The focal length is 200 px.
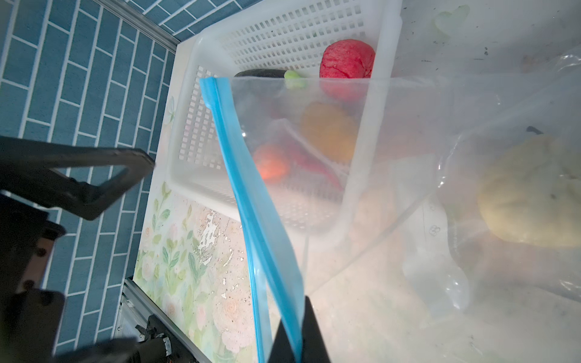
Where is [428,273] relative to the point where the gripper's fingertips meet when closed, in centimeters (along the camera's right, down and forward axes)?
(14.8, 3.6, 13.3)

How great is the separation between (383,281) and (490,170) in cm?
15.9

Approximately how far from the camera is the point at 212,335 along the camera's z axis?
40.3cm

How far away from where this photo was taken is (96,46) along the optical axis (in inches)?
21.27

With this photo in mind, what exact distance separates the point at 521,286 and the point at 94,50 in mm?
919

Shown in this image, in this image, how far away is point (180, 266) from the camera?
1.619 ft

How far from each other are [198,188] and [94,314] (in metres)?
0.603

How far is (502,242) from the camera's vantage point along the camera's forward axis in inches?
7.79

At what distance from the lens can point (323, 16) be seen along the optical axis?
0.254 meters

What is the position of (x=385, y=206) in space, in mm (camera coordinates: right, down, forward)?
(114, 21, 259)

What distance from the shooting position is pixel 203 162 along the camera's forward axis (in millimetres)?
397

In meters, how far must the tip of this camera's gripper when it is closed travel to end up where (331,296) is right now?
0.214

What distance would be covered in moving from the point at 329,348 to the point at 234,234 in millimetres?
239

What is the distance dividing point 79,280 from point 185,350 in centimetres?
39.2

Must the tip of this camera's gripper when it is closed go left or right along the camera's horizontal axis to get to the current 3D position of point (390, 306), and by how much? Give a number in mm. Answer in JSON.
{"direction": "right", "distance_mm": 114}

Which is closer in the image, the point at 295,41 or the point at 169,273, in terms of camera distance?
the point at 295,41

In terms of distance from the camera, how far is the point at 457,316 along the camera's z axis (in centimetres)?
21.0

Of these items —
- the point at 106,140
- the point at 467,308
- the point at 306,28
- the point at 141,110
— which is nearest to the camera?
the point at 467,308

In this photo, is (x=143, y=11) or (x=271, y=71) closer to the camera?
(x=271, y=71)

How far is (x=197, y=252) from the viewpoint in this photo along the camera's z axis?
0.463 meters

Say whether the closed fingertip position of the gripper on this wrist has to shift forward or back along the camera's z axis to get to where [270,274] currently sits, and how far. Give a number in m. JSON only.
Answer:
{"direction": "back", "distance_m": 0.018}

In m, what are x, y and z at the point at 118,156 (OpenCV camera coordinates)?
(-0.099, -0.017, 0.115)

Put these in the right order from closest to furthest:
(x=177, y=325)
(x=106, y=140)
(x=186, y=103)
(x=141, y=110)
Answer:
1. (x=186, y=103)
2. (x=177, y=325)
3. (x=106, y=140)
4. (x=141, y=110)

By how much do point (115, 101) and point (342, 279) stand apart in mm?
740

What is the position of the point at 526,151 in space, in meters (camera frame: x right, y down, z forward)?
(0.223, -0.035, 0.197)

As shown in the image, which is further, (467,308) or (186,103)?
(186,103)

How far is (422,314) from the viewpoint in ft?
0.741
